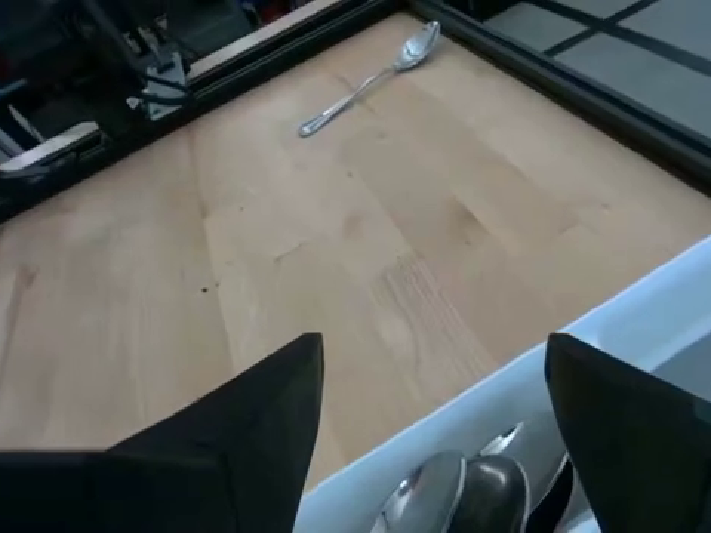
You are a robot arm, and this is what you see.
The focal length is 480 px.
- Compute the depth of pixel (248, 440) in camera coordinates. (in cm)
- Roughly 6.5 cm
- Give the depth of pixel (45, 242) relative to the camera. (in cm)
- Roughly 52.9 cm
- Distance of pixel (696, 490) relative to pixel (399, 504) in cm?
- Roughly 14.1 cm
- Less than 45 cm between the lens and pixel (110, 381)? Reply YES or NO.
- YES
